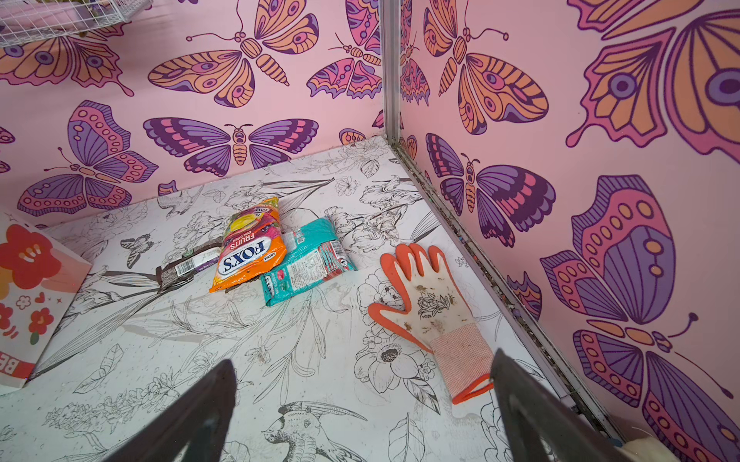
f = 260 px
Question: Would a gripper moving from the teal packet at (317,260) to the orange glove need to go leftward in the frame?
Answer: No.

Question: To increase the gap between the orange glove and the teal packet at (317,260) by moving only the orange glove, do I sweep it right or left in the image?
Answer: Right.

